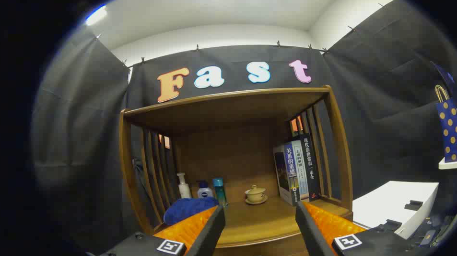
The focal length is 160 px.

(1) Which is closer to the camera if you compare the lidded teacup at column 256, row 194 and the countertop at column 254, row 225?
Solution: The countertop
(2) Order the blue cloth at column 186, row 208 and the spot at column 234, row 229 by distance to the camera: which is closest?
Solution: The spot at column 234, row 229
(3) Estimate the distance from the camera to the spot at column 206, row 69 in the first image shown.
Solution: Approx. 58.7 inches
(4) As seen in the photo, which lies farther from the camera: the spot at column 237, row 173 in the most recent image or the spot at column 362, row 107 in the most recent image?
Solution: The spot at column 362, row 107 in the most recent image
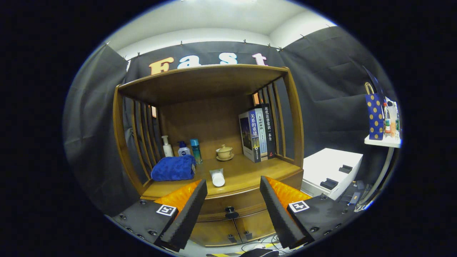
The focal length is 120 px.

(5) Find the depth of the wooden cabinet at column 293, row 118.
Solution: Approx. 14.1 inches
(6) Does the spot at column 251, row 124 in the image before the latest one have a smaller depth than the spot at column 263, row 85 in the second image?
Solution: Nope
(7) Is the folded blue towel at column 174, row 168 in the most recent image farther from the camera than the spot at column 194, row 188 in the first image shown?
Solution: Nope
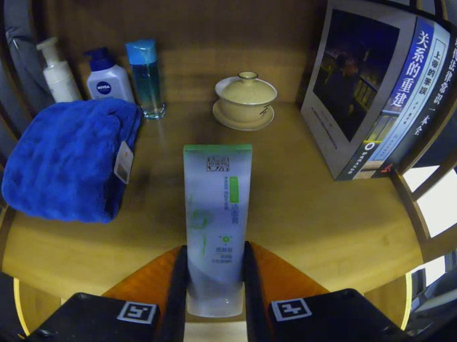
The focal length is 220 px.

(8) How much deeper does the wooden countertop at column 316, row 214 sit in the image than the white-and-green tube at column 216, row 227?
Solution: Approx. 4.5 inches
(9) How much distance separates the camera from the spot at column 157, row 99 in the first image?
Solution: Approx. 53.7 inches
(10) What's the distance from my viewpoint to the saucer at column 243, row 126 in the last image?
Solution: Approx. 12.0 inches
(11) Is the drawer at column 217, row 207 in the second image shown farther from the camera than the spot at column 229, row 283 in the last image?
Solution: Yep
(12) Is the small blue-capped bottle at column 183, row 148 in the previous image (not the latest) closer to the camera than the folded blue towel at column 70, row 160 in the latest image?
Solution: Nope
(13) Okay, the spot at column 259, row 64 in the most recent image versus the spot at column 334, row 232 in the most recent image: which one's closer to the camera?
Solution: The spot at column 334, row 232 in the most recent image
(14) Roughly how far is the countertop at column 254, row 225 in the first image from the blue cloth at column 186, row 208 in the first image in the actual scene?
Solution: Approx. 9.3 inches
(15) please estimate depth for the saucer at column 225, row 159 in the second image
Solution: Approx. 22.4 inches
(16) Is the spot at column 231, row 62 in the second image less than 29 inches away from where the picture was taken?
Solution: Nope
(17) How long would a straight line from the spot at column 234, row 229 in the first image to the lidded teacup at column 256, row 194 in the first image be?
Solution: Approx. 8.3 inches
